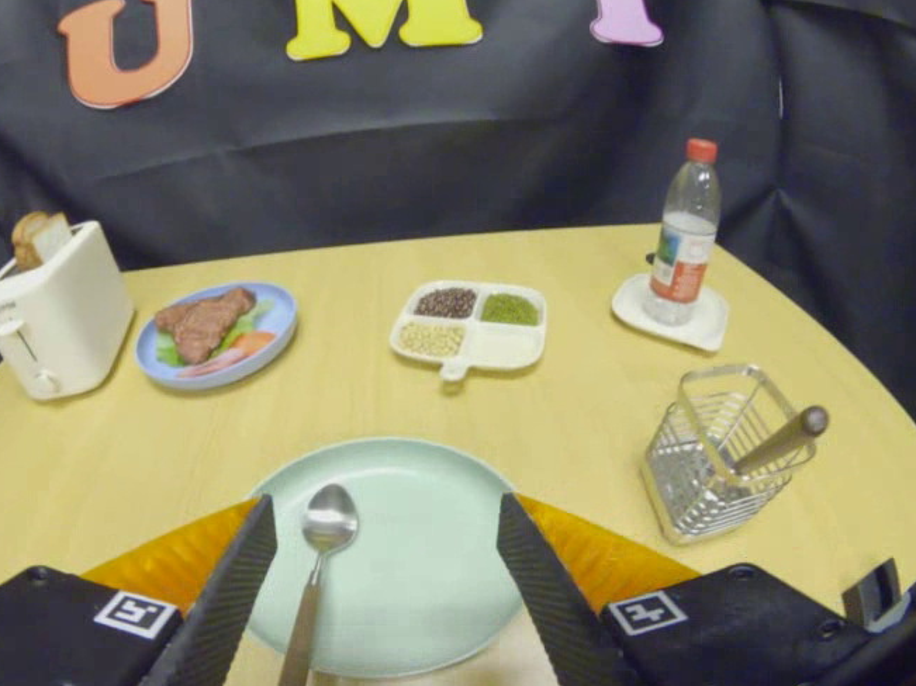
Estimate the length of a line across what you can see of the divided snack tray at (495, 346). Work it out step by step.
Actual size ≈ 16.0 cm
Opposite edges: (391, 331), (545, 331)
Apparent size = 545 - 391 = 154 px
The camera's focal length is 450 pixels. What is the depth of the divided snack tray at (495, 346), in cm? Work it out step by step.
Distance = focal length × actual size / apparent size = 450 × 16.0 / 154 = 46.8 cm
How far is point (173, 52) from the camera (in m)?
0.614
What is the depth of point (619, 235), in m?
0.702
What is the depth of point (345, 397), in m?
0.407
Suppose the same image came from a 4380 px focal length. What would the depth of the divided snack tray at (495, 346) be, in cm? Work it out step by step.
Distance = focal length × actual size / apparent size = 4380 × 16.0 / 154 = 455.1 cm
